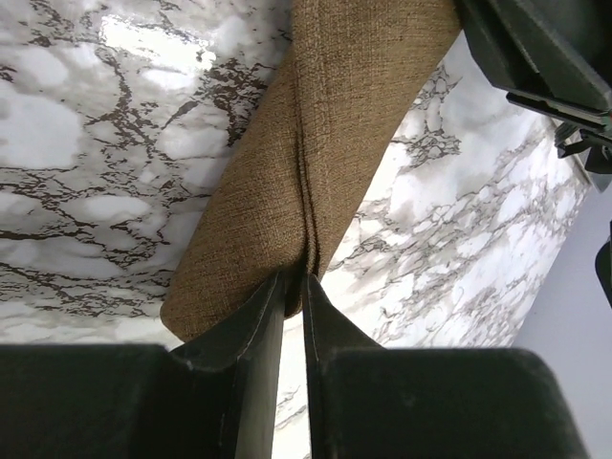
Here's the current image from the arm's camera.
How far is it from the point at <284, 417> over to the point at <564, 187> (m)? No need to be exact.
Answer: roughly 0.51 m
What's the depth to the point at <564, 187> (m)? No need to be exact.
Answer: Its depth is about 0.53 m.
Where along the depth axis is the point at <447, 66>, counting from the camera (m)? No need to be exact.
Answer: 0.22 m, roughly.
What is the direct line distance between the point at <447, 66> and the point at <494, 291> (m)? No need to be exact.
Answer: roughly 0.38 m
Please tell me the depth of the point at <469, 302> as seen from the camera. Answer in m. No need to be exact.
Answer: The point at <469, 302> sits about 0.45 m away.
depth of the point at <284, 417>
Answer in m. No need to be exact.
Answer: Maybe 0.27 m.
